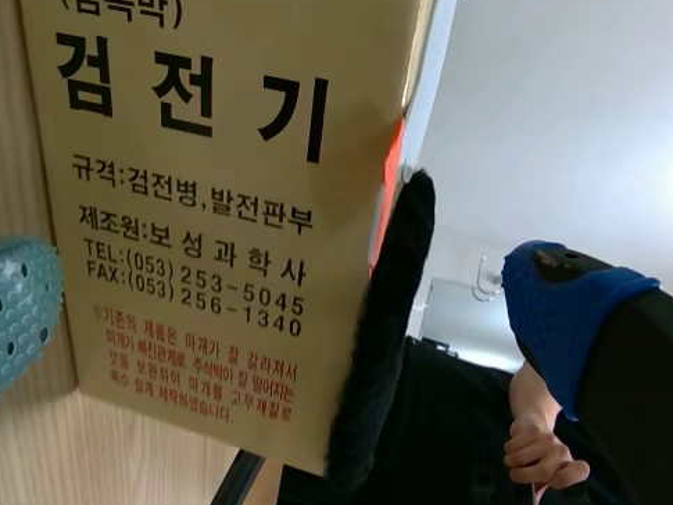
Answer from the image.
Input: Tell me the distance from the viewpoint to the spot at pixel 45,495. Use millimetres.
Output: 217
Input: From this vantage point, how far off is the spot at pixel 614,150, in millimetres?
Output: 1603
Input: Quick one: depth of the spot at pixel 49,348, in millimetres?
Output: 188
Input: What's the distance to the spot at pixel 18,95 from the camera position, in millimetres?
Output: 149
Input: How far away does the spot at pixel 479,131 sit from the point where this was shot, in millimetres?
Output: 1728
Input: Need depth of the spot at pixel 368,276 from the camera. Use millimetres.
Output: 142
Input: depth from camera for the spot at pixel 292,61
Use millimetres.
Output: 117
